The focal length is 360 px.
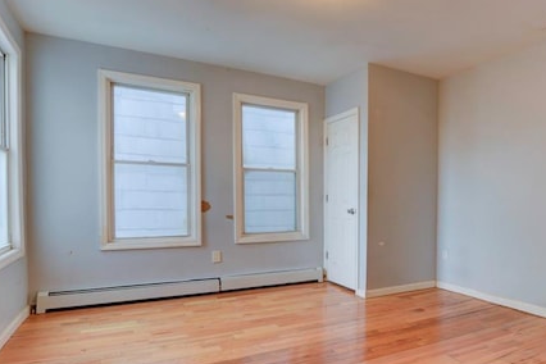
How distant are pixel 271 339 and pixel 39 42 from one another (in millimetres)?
3347

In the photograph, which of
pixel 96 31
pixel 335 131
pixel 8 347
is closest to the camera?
pixel 8 347

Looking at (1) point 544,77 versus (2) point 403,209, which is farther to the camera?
(2) point 403,209

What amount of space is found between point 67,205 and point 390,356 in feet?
10.4

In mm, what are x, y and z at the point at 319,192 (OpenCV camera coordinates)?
(619, 142, 4629)

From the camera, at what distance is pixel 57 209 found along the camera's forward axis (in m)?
3.66

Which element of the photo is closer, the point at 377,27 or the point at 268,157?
the point at 377,27

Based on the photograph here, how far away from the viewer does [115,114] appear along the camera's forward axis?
3930 millimetres

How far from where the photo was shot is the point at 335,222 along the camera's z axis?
4387 mm

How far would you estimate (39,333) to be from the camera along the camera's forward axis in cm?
303

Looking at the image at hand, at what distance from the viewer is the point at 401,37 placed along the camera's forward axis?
3.20 metres

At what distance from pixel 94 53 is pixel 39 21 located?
19.8 inches

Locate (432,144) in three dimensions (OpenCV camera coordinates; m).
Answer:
(1.92, -0.45, 4.17)

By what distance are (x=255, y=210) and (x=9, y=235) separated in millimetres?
2256

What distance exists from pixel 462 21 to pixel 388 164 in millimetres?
1582

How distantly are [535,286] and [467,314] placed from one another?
69 cm

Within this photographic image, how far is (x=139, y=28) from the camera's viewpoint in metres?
3.38

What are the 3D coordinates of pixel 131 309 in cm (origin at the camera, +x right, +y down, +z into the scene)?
(-131, 121, 361)

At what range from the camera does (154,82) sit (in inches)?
157

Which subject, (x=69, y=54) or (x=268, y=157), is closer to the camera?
(x=69, y=54)

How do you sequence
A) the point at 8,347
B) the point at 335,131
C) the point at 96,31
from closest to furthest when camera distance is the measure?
1. the point at 8,347
2. the point at 96,31
3. the point at 335,131

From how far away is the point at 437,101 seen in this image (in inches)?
166

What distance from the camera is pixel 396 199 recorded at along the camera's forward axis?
156 inches
